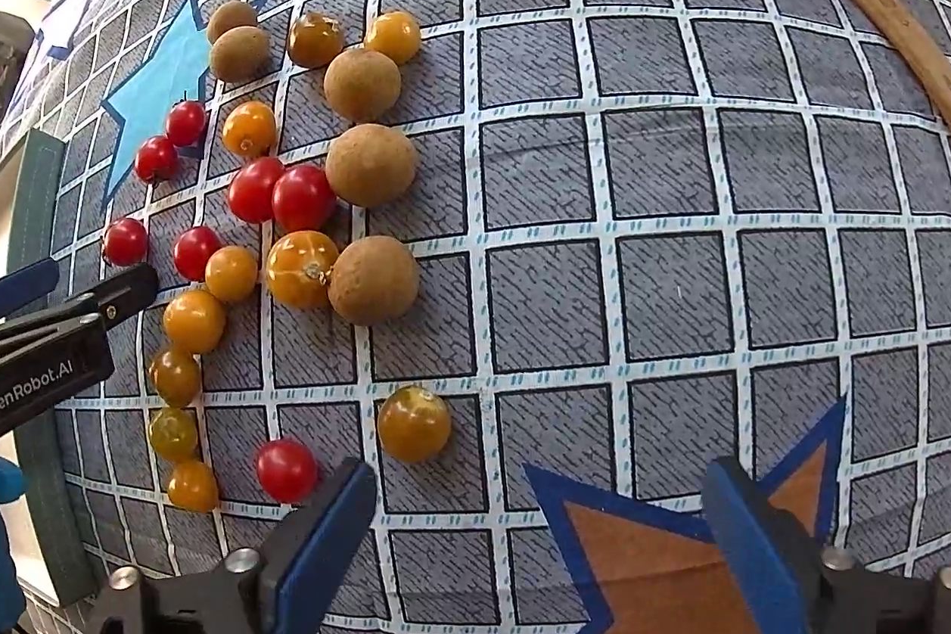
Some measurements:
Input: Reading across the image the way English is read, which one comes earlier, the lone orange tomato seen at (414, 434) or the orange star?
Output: The lone orange tomato
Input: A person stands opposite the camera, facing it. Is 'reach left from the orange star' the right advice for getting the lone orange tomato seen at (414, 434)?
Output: No
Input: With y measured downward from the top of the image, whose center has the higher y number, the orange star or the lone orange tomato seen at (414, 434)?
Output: The orange star
